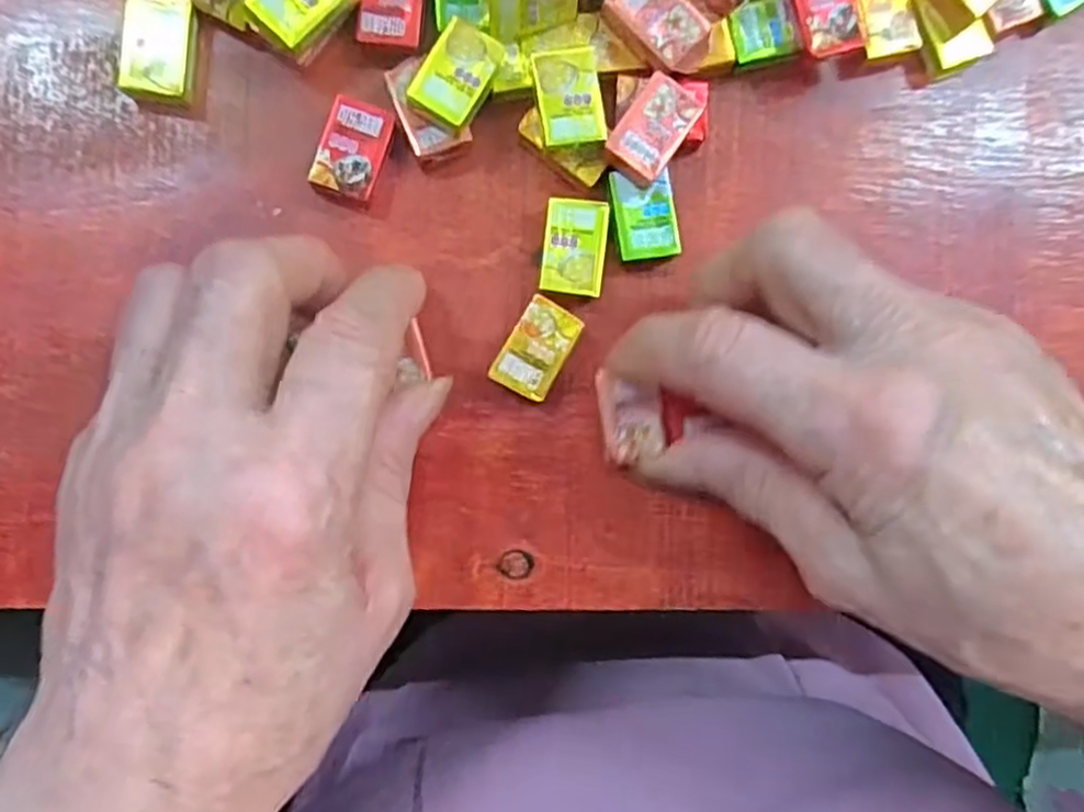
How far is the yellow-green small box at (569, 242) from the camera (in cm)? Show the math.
Endpoints: (579, 199), (569, 295)
Actual size ≈ 2.6 cm
Size in the image = √((579 − 569)² + (295 − 199)²) = 97 px
Focal length ≈ 770 px
Distance = focal length × actual size / size in the image = 770 × 2.6 / 97 = 20.6 cm
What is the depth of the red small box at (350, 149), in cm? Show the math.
Endpoints: (369, 103), (335, 194)
Actual size ≈ 2.6 cm
Size in the image = √((369 − 335)² + (194 − 103)²) = 97 px
Distance = focal length × actual size / size in the image = 770 × 2.6 / 97 = 20.6 cm
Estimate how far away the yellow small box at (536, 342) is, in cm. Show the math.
Endpoints: (560, 306), (512, 391)
Actual size ≈ 2.7 cm
Size in the image = √((560 − 512)² + (391 − 306)²) = 98 px
Distance = focal length × actual size / size in the image = 770 × 2.7 / 98 = 21.2 cm
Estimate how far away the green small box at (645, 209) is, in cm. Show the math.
Endpoints: (617, 170), (629, 262)
Actual size ≈ 2.5 cm
Size in the image = √((629 − 617)² + (262 − 170)²) = 93 px
Distance = focal length × actual size / size in the image = 770 × 2.5 / 93 = 20.7 cm
